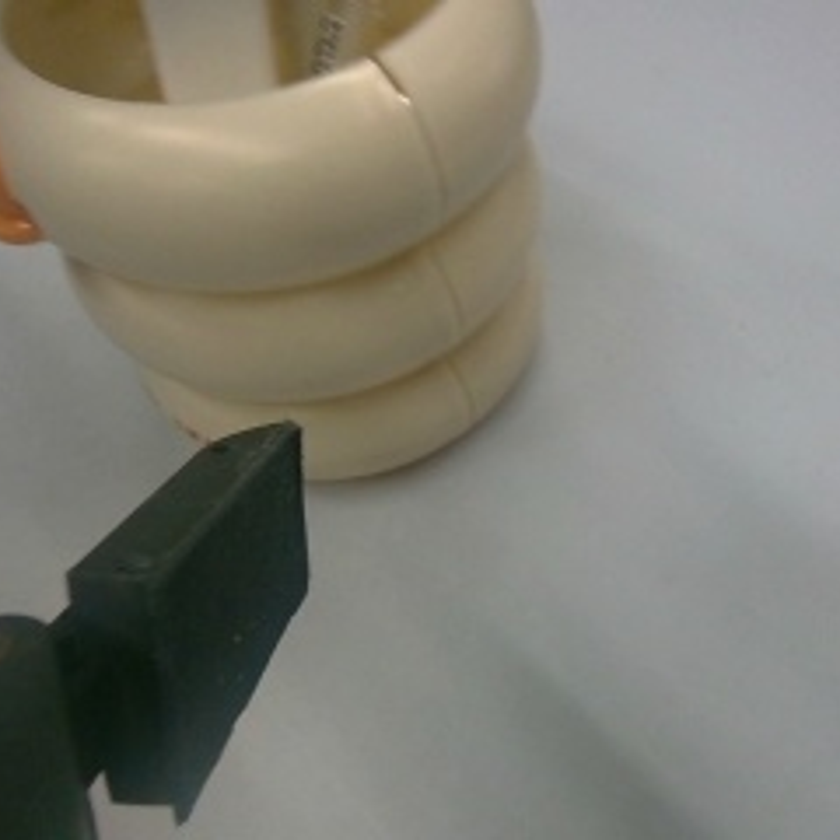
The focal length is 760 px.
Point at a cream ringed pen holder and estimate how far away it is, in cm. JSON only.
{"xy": [292, 222], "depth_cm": 11.3}
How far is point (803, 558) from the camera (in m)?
0.168
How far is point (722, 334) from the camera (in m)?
0.204
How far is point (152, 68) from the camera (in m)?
0.164
